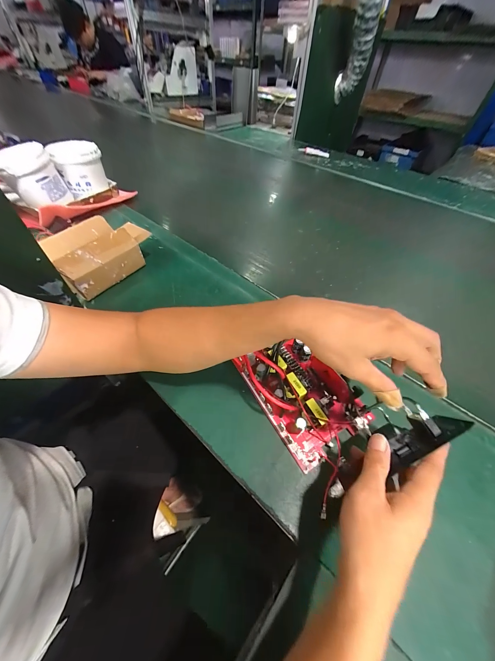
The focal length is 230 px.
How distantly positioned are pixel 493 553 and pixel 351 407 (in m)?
0.189

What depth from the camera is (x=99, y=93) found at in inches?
69.08

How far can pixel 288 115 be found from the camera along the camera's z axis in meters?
1.471

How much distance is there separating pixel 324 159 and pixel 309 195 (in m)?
0.158

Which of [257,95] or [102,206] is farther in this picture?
[257,95]

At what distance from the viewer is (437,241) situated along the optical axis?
2.994ft

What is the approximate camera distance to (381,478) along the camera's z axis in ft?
0.687

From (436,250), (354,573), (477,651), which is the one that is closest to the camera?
(354,573)

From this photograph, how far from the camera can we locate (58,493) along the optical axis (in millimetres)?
310

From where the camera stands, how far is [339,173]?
104.4 centimetres

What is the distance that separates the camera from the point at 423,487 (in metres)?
0.204

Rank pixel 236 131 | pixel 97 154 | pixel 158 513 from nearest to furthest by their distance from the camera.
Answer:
pixel 158 513 → pixel 97 154 → pixel 236 131

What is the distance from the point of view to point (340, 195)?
1.067 meters

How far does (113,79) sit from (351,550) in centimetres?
264.6

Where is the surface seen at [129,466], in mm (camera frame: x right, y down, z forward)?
(-217, 252, 425)

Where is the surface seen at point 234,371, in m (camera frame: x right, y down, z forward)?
(-0.021, 0.066, 0.366)

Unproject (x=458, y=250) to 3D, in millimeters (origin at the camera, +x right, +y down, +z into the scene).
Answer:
(815, -308, 885)

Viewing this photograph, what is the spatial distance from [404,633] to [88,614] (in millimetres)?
360

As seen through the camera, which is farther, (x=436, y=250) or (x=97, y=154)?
(x=436, y=250)

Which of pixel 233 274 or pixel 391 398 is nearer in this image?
pixel 391 398

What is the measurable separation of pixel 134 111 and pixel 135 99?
154 millimetres

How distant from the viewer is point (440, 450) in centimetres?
22.2

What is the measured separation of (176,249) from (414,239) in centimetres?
97.7
